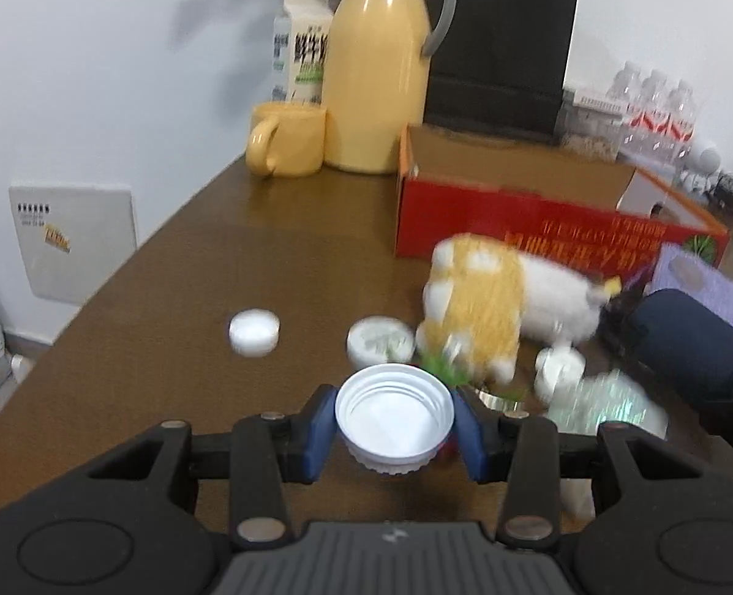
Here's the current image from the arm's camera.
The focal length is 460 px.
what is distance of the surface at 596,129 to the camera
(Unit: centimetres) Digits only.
63.2
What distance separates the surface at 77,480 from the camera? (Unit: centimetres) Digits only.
6.6
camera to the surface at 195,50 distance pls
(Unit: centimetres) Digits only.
73.6
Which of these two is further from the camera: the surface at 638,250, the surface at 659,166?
surface at 659,166
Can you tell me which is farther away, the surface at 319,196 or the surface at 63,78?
surface at 63,78
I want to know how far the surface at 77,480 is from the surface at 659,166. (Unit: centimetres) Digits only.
84.2
